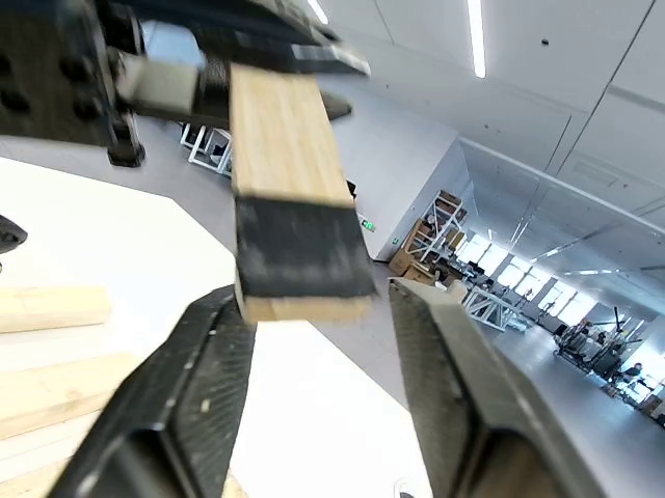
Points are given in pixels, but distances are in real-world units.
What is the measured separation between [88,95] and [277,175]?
0.05m

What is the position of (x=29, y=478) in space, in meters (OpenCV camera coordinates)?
(-0.147, 0.104, 0.151)

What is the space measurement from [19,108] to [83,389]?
209 mm

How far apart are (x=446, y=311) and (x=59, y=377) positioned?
26.5cm

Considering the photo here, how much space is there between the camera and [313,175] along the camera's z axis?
3.55 inches

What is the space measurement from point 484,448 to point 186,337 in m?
0.06

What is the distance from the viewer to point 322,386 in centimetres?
39.1

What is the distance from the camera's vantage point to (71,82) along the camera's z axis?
0.245 ft

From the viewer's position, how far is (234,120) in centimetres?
9.1

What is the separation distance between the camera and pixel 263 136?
9.1cm

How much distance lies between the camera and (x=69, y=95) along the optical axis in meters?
0.08

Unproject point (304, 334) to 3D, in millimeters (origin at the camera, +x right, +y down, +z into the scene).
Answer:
(-35, 100, 478)

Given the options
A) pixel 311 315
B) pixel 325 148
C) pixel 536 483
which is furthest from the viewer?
pixel 325 148

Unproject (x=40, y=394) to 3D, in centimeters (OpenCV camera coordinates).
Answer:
(-18.5, 8.1, 20.0)

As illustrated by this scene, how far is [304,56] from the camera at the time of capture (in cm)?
10.6

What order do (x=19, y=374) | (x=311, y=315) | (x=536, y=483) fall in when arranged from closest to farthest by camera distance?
1. (x=536, y=483)
2. (x=311, y=315)
3. (x=19, y=374)

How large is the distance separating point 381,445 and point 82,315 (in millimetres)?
326

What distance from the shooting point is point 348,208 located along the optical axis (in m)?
0.09

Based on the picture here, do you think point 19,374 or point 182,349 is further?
point 19,374

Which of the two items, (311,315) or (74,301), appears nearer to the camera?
(311,315)

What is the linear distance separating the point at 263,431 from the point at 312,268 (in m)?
0.27

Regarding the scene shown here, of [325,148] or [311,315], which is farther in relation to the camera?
[325,148]

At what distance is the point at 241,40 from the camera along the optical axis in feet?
0.33
